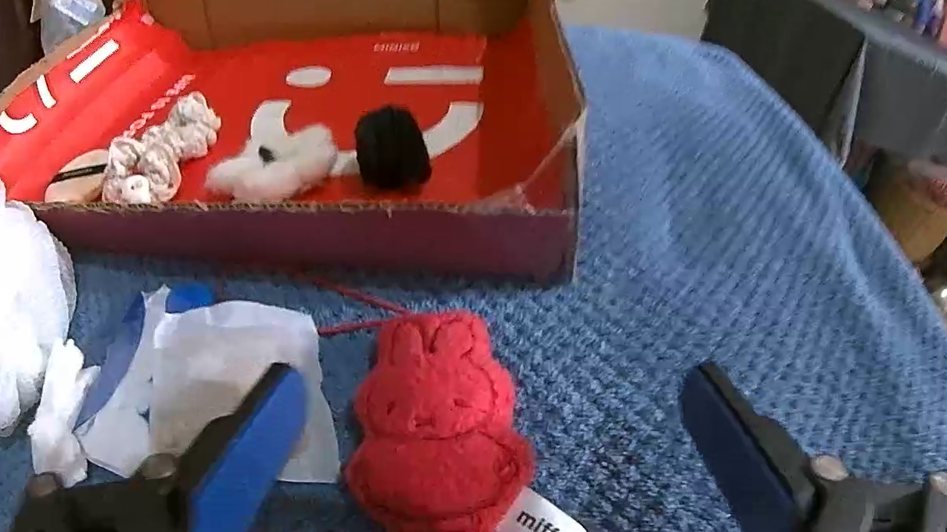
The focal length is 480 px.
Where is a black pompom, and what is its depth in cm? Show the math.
Location: (392, 148)
Opposite edges: (355, 156), (426, 144)
Size in the image = sqrt((426 - 355)**2 + (156 - 144)**2) = 72 px
Real size ~ 2.9 cm
Depth = focal length * real size / size in the image = 480 * 2.9 / 72 = 19.3 cm
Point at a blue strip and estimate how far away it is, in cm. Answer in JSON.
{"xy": [120, 362], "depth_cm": 11.9}
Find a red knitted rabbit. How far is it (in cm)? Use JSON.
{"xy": [439, 430], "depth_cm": 10.0}
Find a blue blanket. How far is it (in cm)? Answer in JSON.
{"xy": [710, 237], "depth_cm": 19.1}
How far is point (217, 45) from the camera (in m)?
0.348
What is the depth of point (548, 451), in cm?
12.3
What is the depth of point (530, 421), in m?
0.130
